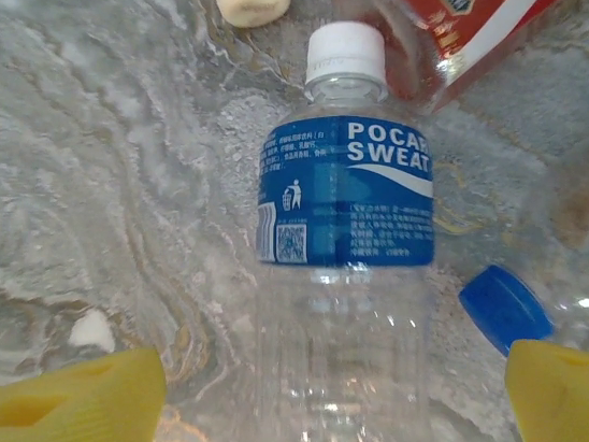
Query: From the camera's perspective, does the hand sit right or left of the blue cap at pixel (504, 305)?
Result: left
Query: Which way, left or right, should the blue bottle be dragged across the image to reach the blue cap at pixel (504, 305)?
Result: right
